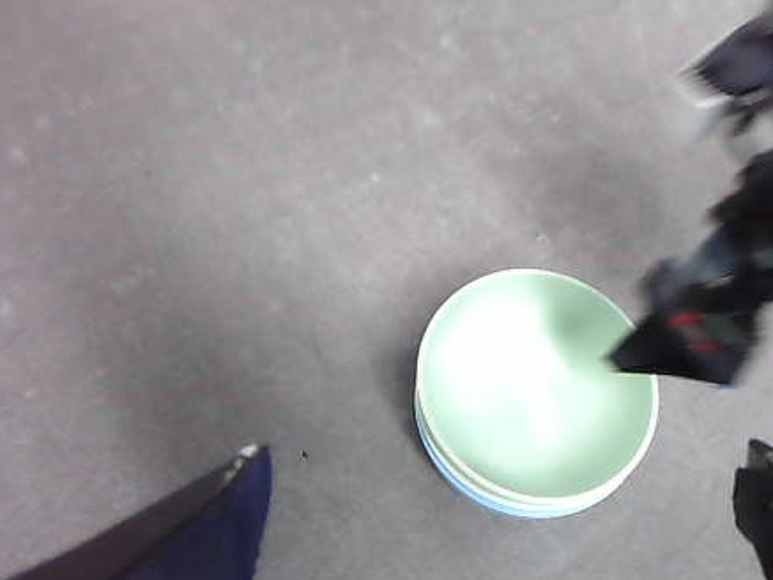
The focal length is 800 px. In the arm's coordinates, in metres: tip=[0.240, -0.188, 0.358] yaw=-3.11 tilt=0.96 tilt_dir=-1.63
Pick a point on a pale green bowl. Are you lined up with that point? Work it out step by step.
Pale green bowl: at (526, 409)
Spot straight below the gripper: below the image
Gap right in the image ~ 0.055 m
Gap up in the image ~ 0.186 m
Image right, in the arm's axes = (cos(yaw), sin(yaw)) = (cos(-3.11), sin(-3.11)) = (-1.000, -0.032)
Image up, in the arm's axes = (-sin(yaw), cos(yaw)) = (0.032, -1.000)
Move = gap right * image right + gap up * image up = 0.055 * (-1.000, -0.032) + 0.186 * (0.032, -1.000) = (-0.049, -0.188) m
Goal = tip + move = (0.240, -0.188) + (-0.049, -0.188) = (0.191, -0.376) m
Distance to move = sqrt((-0.049)**2 + (-0.188)**2) = 0.194 m
Lined up (within 0.02 m)? 0.194 >= 0.02, so no
